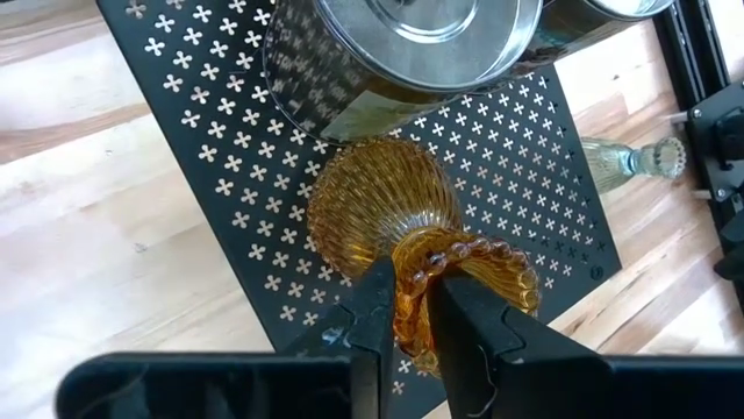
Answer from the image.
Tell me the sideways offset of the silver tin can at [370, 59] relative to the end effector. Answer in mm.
11 mm to the left
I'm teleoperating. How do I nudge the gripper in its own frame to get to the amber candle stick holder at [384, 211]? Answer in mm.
7 mm to the left / 13 mm up / 22 mm forward
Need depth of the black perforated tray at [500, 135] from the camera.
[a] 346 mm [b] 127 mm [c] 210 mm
[c]
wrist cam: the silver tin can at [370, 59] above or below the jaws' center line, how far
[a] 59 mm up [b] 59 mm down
[a]
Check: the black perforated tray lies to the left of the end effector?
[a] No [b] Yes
[a]
